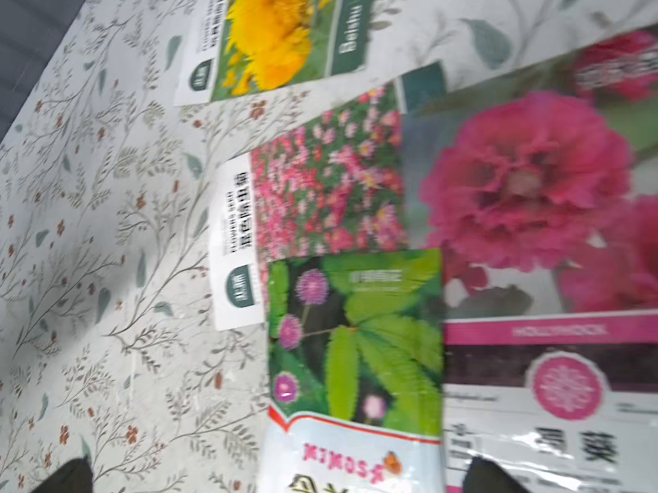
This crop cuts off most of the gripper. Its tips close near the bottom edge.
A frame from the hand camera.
is it lined up with the green mimosa packet seen at (351, 369) within 4 centimeters or not
Answer:
no
The hollyhock packet seen at (585, 224) within 33 centimeters of the fingers' ends?
Answer:
yes
How far should the end effector advance along its axis to be level with the green mimosa packet seen at (351, 369)? [centimeters]
Answer:
about 10.3 centimeters
